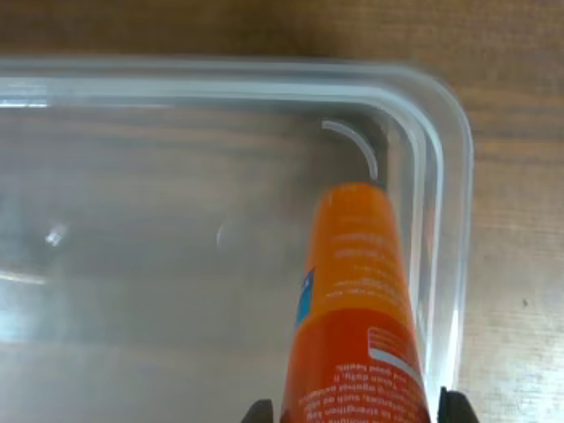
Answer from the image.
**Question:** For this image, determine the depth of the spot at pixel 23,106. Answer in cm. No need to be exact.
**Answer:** 24 centimeters.

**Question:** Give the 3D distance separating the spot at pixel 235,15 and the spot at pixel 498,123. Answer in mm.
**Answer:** 115 millimeters.

